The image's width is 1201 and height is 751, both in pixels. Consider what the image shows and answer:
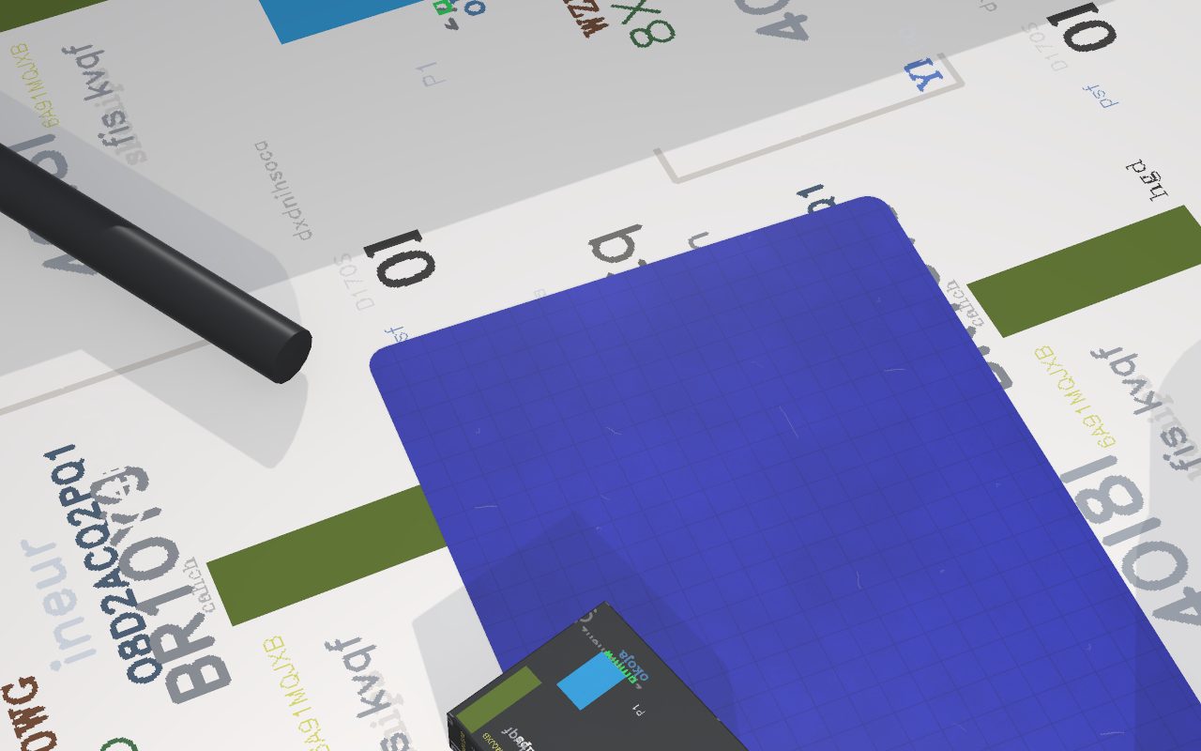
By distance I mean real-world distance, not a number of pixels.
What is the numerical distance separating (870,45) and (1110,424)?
22.6 cm

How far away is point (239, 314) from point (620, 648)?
0.216m

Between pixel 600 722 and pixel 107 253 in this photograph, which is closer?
pixel 600 722

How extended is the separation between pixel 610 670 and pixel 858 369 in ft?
0.620

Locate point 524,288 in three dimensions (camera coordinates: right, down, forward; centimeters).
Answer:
(-3.2, -3.6, 99.4)

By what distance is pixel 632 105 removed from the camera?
105.6cm

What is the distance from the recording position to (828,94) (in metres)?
1.062

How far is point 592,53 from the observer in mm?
1075

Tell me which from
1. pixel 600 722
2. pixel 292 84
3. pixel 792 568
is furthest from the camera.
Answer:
pixel 292 84

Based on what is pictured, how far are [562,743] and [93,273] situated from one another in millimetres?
308

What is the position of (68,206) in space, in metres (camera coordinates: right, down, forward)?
(-0.221, -0.070, 0.984)

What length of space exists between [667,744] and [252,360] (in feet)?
0.789

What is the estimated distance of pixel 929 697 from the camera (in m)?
0.883

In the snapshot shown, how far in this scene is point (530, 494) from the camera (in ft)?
3.062

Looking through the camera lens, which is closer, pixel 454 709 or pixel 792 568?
pixel 454 709

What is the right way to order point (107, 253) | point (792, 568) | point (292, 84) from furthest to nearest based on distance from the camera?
point (292, 84) > point (107, 253) > point (792, 568)

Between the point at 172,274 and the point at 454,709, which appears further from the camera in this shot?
the point at 172,274

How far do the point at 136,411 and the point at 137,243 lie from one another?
0.234ft

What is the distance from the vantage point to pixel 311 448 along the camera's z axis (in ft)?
3.101

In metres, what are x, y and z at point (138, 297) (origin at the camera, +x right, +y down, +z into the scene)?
(-0.191, -0.032, 0.978)

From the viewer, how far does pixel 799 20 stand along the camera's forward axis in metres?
1.089

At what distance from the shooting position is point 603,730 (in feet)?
2.762

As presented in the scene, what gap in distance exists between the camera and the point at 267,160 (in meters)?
1.034
